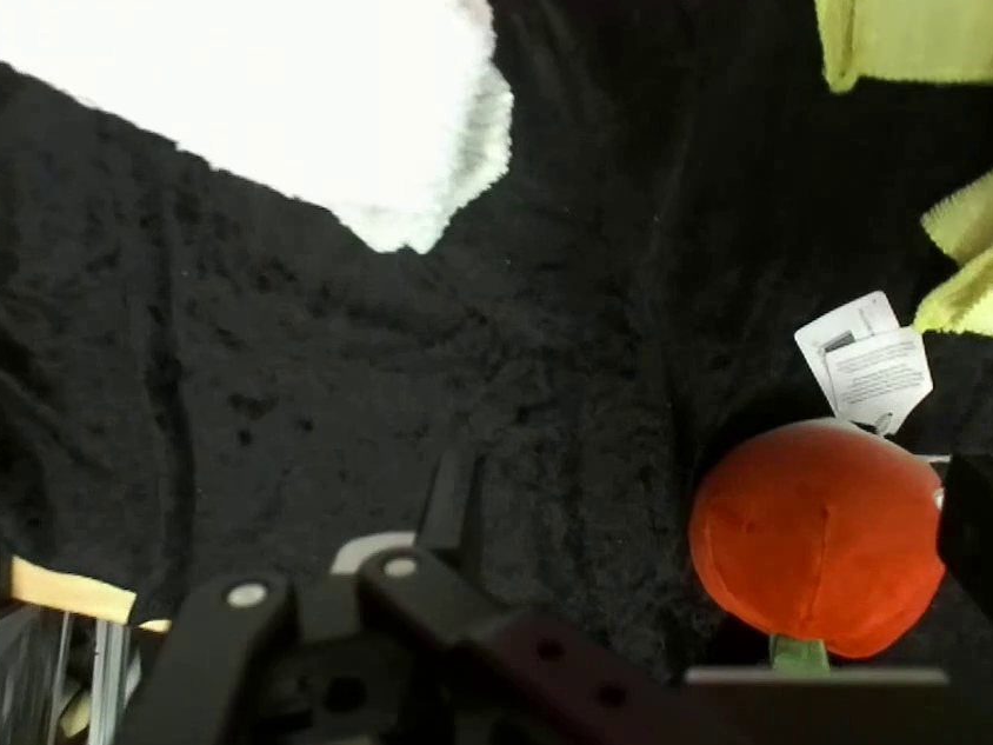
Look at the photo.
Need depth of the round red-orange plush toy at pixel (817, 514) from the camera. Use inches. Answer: 10.1 in or so.
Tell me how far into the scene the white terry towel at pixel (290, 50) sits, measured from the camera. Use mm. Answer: Its depth is about 197 mm.
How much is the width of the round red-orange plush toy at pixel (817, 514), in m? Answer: That'd be about 0.076 m.
